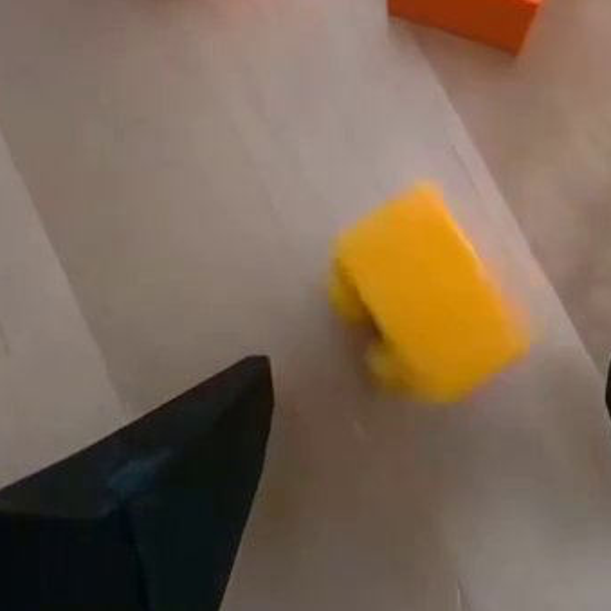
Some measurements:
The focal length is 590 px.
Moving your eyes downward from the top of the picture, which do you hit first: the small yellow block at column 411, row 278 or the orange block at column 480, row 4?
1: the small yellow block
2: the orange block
2
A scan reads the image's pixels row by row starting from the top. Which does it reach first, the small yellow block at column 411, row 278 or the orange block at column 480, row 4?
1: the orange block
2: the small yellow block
1
